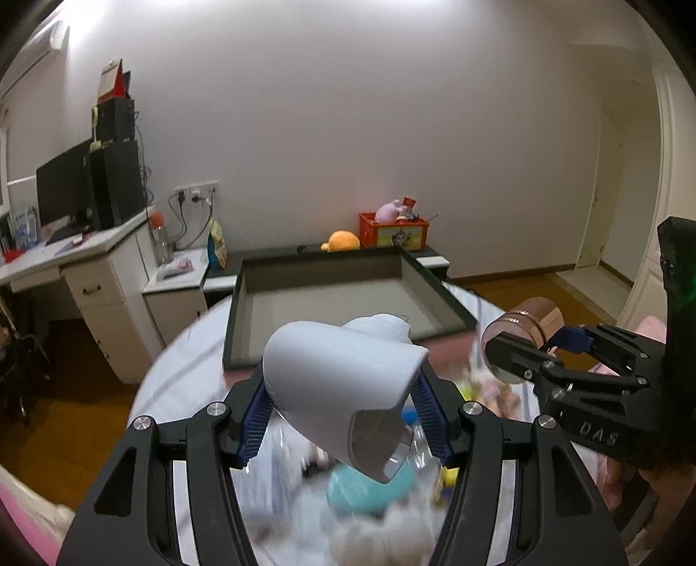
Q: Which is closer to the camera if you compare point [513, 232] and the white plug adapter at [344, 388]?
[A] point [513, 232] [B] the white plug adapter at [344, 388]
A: [B]
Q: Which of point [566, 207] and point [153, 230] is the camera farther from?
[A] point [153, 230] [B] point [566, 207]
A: [B]
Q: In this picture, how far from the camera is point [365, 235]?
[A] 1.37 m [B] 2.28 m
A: [A]
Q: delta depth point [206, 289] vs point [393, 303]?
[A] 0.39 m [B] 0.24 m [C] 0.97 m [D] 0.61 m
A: [D]
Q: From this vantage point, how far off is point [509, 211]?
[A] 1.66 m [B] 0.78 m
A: [A]
